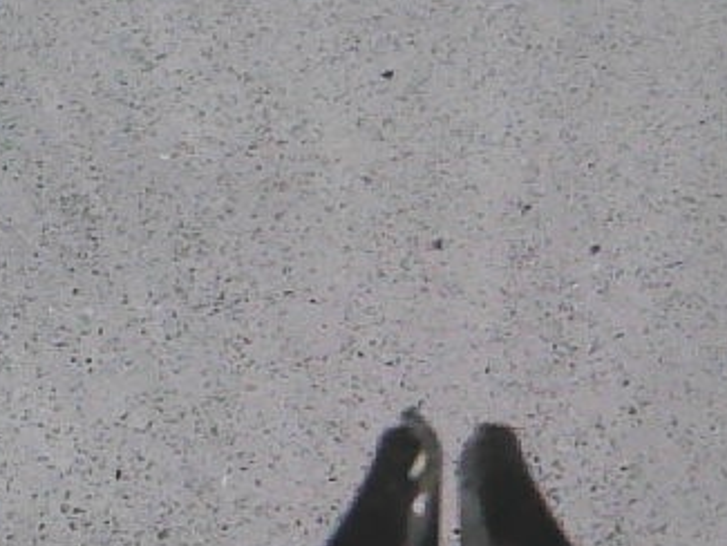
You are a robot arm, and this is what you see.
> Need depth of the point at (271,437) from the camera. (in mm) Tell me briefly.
The camera is separated from the point at (271,437) by 378mm.
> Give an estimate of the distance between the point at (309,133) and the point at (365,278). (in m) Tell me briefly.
The straight-line distance between the point at (309,133) and the point at (365,278) is 0.077m.
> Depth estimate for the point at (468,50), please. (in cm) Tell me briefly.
The point at (468,50) appears at a camera distance of 47.3cm.
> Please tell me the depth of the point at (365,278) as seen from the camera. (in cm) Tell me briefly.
The z-distance from the camera to the point at (365,278) is 41.0cm.
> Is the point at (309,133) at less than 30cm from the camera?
Nope.
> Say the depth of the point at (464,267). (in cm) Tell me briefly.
The point at (464,267) lies at roughly 41.0cm from the camera.
